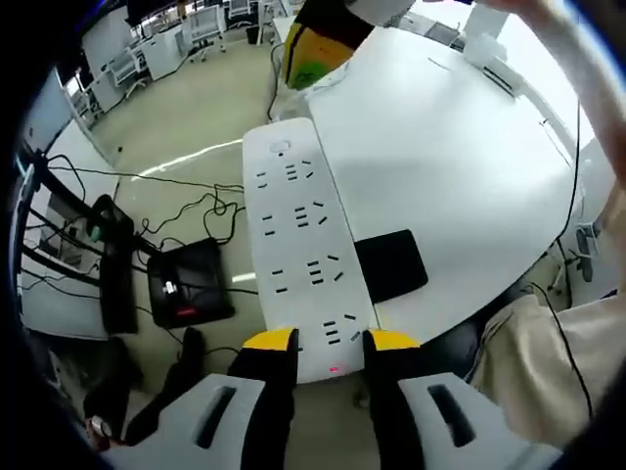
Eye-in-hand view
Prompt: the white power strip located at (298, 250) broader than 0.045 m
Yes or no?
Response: yes

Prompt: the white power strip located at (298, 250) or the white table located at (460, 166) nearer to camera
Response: white power strip

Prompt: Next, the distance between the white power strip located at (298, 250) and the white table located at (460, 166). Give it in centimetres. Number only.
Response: 22.6

